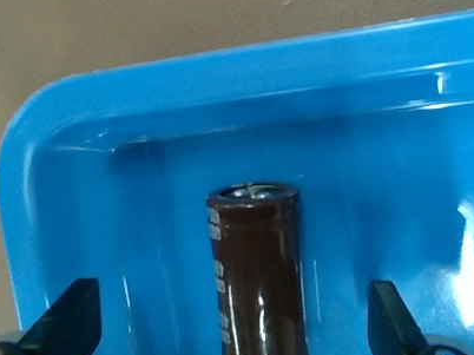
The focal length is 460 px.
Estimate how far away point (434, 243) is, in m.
0.151
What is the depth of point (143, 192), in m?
0.169
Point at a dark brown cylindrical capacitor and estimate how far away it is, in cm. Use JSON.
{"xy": [259, 291], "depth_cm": 13.7}
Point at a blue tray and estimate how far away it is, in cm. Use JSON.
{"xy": [35, 197], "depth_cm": 14.8}
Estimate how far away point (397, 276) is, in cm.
15.5
